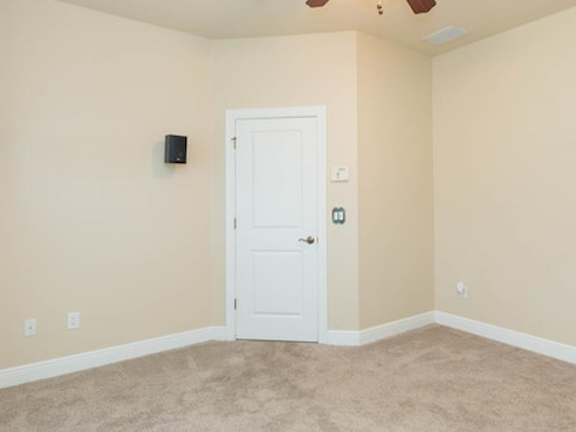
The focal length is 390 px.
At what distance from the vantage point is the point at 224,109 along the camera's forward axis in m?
3.71

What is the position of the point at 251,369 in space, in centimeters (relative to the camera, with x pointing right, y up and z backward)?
(-27, -118, -309)

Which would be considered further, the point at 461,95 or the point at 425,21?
the point at 461,95

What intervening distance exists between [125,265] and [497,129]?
3.50m

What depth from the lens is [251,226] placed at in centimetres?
371

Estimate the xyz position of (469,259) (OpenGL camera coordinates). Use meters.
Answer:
(1.81, -0.43, -3.73)

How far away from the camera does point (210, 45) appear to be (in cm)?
371

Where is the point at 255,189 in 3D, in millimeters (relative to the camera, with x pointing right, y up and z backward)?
(-289, 249, -3690)

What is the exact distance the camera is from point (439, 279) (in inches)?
158

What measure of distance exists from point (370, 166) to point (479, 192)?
110 cm

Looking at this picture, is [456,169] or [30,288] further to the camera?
[456,169]

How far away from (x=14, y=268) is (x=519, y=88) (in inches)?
168

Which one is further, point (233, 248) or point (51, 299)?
point (233, 248)

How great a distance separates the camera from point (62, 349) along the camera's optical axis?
124 inches

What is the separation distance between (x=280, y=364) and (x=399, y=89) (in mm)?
2762

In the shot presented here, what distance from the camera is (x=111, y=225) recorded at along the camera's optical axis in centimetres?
334

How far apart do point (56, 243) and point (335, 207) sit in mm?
2231

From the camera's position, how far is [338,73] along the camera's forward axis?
3.48 m

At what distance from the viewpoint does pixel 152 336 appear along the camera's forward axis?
11.5 ft

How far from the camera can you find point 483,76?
3536 mm

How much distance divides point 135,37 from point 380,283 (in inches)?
121
